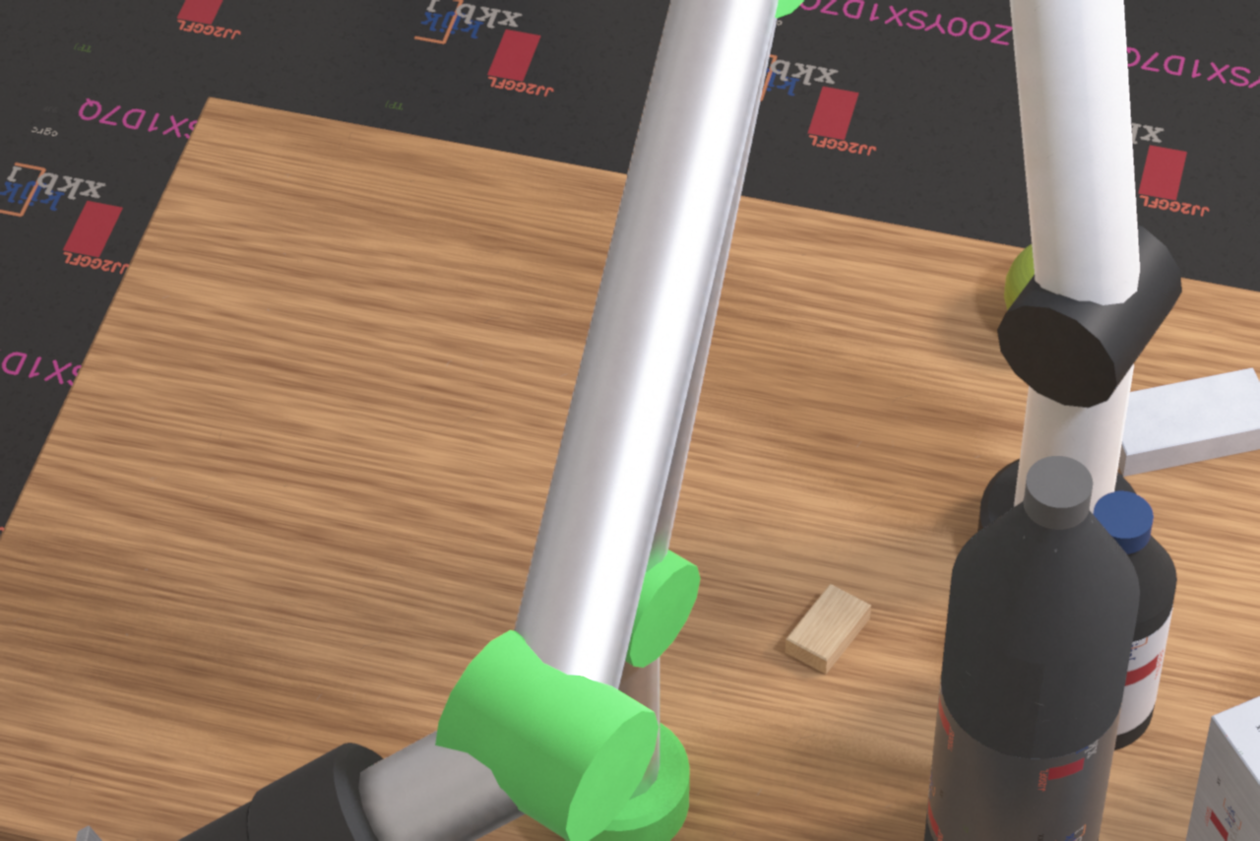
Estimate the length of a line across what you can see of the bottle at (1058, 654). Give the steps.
Physical size ≈ 8.6 cm
Edge pixels: (944, 643), (1128, 662)
Size in pixels = √((1128 - 944)² + (662 - 643)²) = 185 px
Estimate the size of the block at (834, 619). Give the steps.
Physical size ≈ 4.7 cm
Edge pixels: (802, 661), (853, 596)
Size in pixels = √((853 - 802)² + (661 - 596)²) = 83 px
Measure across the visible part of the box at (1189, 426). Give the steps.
Physical size ≈ 4.7 cm
Edge pixels: (1180, 382), (1196, 461)
Size in pixels = √((1196 - 1180)² + (461 - 382)²) = 81 px
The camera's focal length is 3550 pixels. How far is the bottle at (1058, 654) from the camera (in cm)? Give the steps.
Distance from the camera = focal length × physical size / size in pixels = 3550 × 8.6 / 185 = 165.0 cm
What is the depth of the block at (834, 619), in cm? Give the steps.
Distance from the camera = focal length × physical size / size in pixels = 3550 × 4.7 / 83 = 201.0 cm
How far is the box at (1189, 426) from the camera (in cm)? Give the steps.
Distance from the camera = focal length × physical size / size in pixels = 3550 × 4.7 / 81 = 206.0 cm
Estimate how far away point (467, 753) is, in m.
1.304
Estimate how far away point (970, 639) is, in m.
1.644
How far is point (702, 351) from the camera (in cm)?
160.7
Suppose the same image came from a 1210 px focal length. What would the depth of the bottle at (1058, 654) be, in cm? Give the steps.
Distance from the camera = focal length × physical size / size in pixels = 1210 × 8.6 / 185 = 56.2 cm
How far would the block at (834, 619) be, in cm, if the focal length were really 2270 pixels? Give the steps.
Distance from the camera = focal length × physical size / size in pixels = 2270 × 4.7 / 83 = 128.5 cm
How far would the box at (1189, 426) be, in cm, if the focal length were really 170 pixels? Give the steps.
Distance from the camera = focal length × physical size / size in pixels = 170 × 4.7 / 81 = 9.9 cm
